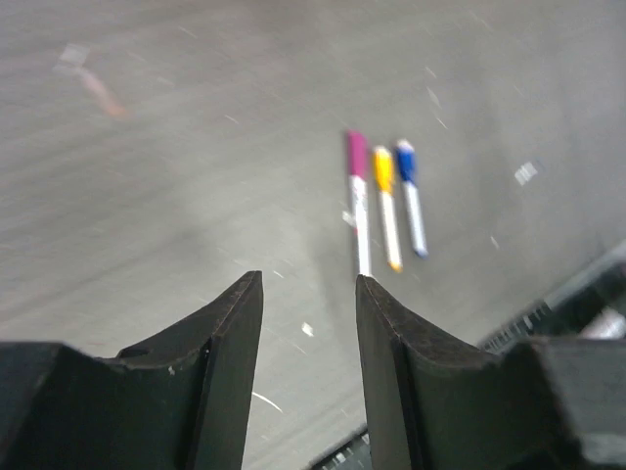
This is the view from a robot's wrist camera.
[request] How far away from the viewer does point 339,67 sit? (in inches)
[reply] Depth: 13.4 in.
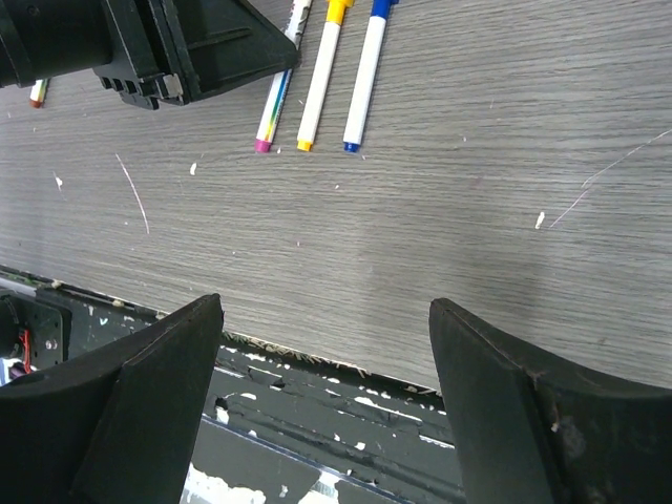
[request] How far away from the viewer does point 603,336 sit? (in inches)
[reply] Depth: 7.3 in.
